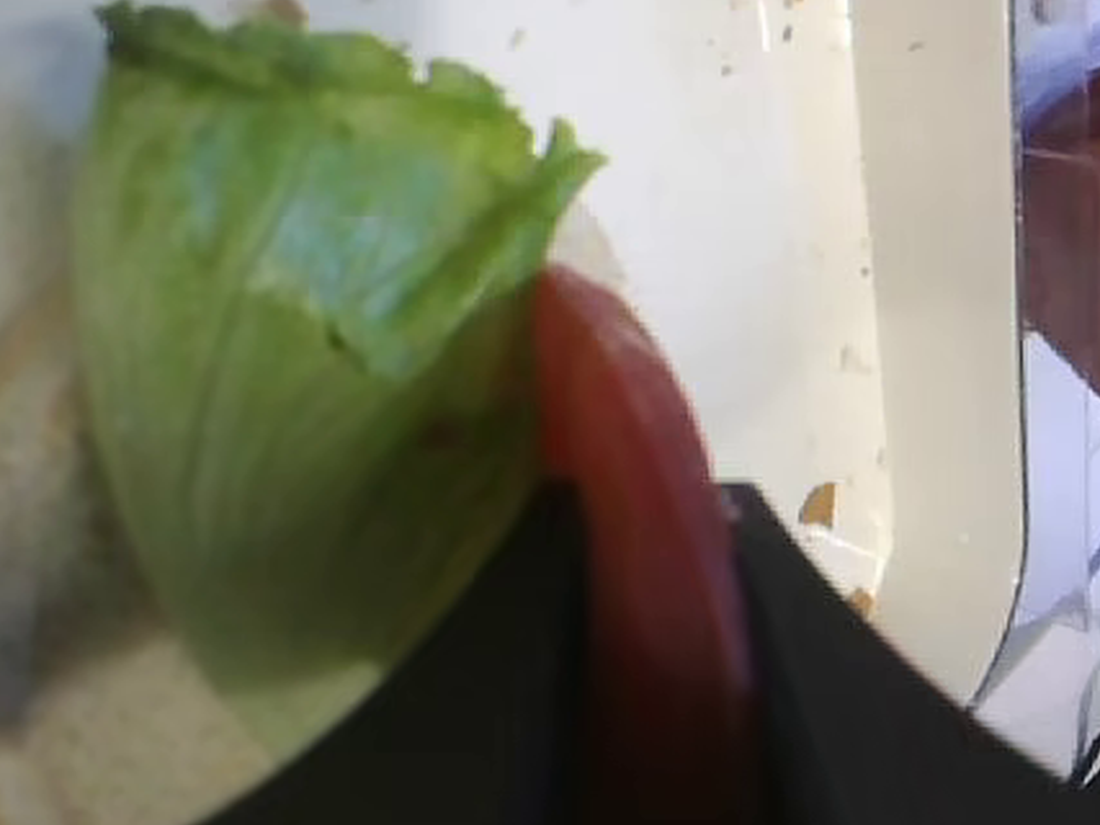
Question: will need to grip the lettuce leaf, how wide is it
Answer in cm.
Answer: approximately 4.2 cm

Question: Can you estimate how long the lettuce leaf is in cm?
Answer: approximately 6.3 cm

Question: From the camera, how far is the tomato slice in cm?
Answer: approximately 9.5 cm

